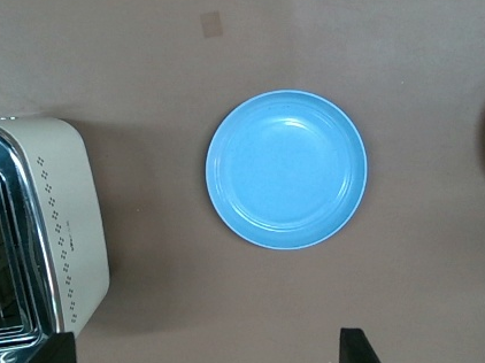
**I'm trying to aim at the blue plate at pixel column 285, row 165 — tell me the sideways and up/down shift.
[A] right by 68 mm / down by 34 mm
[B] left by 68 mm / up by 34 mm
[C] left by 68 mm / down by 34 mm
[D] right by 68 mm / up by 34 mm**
D

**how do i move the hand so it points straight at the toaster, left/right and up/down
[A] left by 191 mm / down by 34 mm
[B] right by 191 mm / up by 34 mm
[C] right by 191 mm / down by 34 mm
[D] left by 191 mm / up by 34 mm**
D

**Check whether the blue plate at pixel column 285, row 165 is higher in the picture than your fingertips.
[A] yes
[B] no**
A

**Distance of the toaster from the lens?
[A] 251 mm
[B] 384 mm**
B

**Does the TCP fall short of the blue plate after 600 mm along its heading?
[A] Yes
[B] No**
B

